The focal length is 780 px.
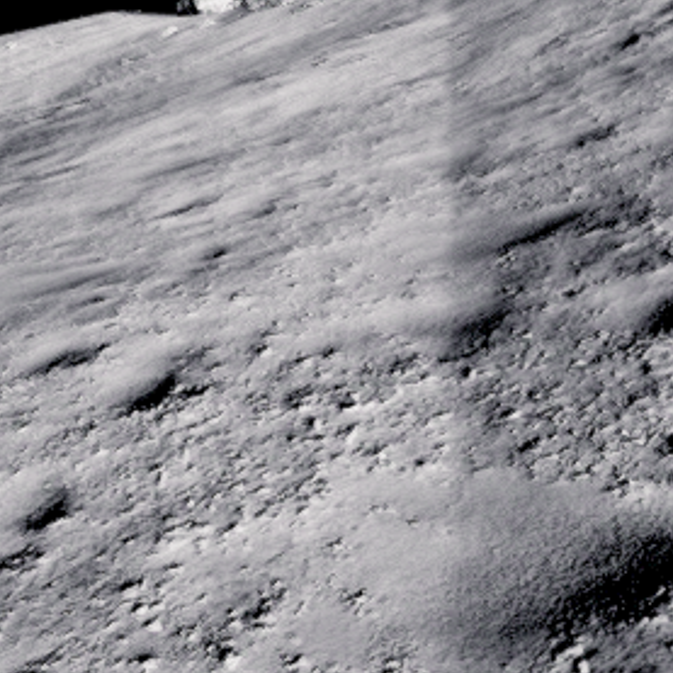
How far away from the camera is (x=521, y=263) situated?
650 cm

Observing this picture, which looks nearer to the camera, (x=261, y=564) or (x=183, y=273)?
(x=261, y=564)

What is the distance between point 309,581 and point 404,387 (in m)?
1.83

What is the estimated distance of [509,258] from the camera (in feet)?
21.8

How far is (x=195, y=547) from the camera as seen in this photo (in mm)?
3663

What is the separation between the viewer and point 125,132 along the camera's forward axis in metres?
13.9

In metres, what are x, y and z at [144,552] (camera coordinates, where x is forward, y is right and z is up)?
(3.64, -0.94, -1.06)

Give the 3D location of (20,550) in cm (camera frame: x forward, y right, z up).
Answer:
(370, -163, -109)

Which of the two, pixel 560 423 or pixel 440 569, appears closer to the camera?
pixel 440 569

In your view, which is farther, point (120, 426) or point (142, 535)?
point (120, 426)

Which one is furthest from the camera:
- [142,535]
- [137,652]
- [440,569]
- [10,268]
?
[10,268]

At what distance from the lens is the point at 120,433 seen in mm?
4721

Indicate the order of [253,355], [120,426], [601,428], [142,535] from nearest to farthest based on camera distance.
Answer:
[142,535] < [601,428] < [120,426] < [253,355]

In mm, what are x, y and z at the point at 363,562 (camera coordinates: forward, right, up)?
(3522, 122, -1035)

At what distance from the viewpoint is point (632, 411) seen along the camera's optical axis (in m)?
4.38

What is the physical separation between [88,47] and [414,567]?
23.1 m

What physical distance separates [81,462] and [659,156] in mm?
6024

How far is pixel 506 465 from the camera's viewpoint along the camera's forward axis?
413 centimetres

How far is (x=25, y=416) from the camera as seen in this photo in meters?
5.01

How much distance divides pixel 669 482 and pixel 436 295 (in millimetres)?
2723

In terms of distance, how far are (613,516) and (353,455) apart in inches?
51.8

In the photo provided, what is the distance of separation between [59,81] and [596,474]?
19.7 m

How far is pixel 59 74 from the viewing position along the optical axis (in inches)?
830
